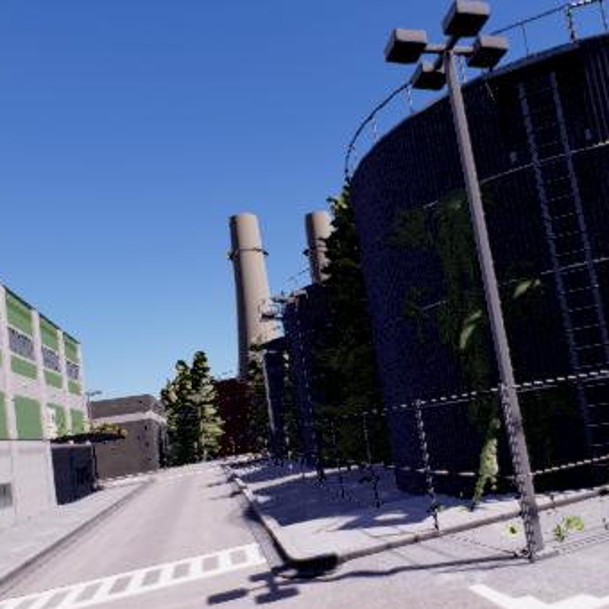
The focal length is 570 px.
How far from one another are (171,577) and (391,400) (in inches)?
376

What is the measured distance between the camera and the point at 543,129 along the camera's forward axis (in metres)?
15.4

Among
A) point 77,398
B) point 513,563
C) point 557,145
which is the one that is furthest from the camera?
point 77,398

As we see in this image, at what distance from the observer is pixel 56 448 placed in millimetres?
50141

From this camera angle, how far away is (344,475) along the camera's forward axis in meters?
30.5

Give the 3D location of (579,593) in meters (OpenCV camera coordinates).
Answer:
(4.07, 4.29, 7.62)

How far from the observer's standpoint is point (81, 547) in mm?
22933

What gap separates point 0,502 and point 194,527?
63.7 feet

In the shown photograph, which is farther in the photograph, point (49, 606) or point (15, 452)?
point (15, 452)

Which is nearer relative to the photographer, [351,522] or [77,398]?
[351,522]

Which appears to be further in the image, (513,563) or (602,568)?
(513,563)

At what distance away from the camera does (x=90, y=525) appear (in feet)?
96.2

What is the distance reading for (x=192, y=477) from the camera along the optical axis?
56.8 metres

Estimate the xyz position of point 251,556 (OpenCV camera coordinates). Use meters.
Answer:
(-1.26, 6.61, 15.08)

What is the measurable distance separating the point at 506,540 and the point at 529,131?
1078 centimetres

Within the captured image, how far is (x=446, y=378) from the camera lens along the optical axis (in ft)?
56.4

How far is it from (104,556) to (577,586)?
16333 millimetres

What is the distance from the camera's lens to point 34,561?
20991mm

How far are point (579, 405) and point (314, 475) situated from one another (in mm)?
22131

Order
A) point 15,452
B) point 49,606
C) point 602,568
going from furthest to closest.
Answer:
point 15,452 → point 49,606 → point 602,568

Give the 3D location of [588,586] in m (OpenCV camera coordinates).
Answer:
(4.25, 4.23, 7.68)

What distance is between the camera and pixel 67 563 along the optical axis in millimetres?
19774

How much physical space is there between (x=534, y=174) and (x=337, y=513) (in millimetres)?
12396
